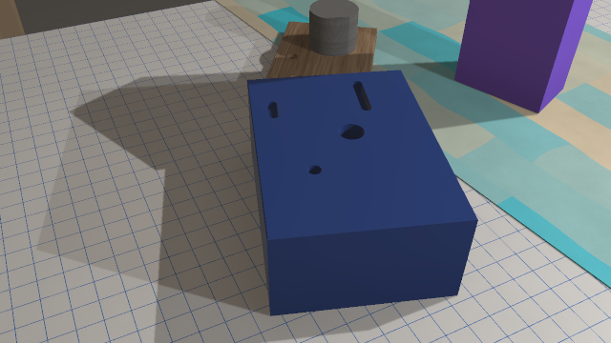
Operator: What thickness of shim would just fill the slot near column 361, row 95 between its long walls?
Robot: 0.6 cm
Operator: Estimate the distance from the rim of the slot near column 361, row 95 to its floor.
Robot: 0.6 cm
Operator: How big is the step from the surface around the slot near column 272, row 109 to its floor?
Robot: 0.4 cm
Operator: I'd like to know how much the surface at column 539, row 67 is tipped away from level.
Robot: 90°
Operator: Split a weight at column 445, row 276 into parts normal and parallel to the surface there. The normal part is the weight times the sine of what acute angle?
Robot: 0°
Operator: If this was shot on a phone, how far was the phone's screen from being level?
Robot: 50°
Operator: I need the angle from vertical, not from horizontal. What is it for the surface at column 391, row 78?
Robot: 90°
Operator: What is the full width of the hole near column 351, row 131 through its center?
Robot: 1.3 cm
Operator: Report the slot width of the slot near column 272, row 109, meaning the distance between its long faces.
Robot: 0.5 cm
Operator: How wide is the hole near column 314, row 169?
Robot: 0.7 cm
